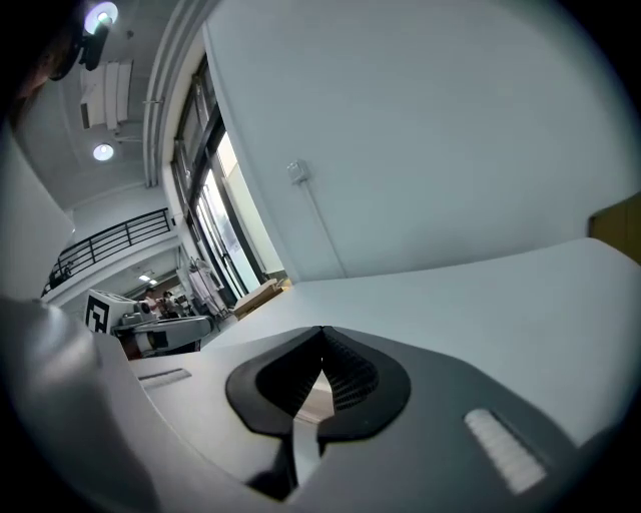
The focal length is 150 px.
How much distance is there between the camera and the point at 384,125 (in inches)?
14.97

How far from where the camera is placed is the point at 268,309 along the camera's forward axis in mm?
653

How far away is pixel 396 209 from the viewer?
18.44 inches

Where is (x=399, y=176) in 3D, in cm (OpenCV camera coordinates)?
(25.3, -24.8, 42.4)

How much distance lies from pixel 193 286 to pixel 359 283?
3350 mm

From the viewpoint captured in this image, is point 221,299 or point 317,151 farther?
point 221,299

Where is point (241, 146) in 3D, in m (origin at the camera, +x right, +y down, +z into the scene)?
(-0.488, -0.660, 0.752)

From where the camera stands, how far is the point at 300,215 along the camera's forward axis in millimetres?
708

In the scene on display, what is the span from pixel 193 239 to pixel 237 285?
2485mm

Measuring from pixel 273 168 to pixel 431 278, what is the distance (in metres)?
0.812

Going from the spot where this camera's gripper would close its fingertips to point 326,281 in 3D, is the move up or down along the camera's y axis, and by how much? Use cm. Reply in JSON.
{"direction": "down", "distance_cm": 8.2}

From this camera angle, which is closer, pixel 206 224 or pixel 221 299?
pixel 206 224

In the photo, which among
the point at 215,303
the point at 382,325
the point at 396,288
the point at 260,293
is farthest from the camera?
the point at 215,303

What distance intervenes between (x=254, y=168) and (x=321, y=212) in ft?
1.663

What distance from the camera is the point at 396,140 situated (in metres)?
0.382

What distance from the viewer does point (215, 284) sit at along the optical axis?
9.457ft

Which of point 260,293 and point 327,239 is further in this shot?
point 260,293

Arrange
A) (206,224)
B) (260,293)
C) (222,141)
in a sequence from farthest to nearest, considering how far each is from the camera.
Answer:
(206,224), (222,141), (260,293)

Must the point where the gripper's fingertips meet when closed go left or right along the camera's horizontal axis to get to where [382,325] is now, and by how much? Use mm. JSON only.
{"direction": "right", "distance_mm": 143}

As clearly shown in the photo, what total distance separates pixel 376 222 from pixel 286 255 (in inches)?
21.00

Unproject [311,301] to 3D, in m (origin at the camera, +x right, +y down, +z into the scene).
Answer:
(-0.034, 0.187, 0.573)

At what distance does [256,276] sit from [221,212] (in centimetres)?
109.8

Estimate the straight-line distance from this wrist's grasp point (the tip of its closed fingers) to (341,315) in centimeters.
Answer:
33.0

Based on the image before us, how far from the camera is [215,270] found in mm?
2895

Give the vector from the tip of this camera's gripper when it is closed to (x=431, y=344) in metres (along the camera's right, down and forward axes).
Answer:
(0.195, 0.102, 0.092)

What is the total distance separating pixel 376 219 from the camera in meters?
0.522

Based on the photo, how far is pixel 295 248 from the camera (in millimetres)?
806
